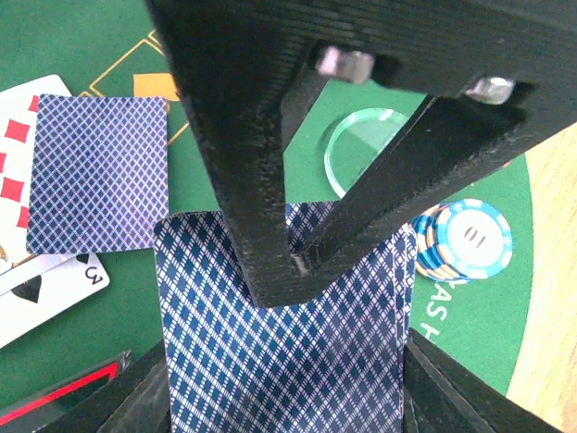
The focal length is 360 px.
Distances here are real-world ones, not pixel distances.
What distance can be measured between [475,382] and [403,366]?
0.018 m

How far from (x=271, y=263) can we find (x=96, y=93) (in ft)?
0.590

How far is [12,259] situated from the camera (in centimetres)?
16.4

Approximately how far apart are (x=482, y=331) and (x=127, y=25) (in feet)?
0.851

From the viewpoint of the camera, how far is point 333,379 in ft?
0.263

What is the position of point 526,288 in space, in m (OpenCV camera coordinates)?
(0.129, 0.039, 0.194)

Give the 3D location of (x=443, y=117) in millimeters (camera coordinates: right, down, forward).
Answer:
(26, -17, 62)

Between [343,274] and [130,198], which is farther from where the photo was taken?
[130,198]

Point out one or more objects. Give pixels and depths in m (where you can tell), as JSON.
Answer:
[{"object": "face-down card", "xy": [98, 173], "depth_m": 0.181}, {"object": "clear disc", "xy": [366, 149]}]

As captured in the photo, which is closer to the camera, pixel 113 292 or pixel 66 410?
pixel 66 410

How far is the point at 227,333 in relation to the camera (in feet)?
0.256

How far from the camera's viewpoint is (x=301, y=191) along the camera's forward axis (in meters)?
0.195

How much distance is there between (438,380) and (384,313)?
18mm

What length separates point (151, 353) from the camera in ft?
0.251

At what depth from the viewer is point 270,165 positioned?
47 millimetres

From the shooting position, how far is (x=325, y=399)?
8.0 cm

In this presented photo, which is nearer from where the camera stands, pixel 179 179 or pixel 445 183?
pixel 445 183

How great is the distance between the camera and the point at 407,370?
0.076 meters
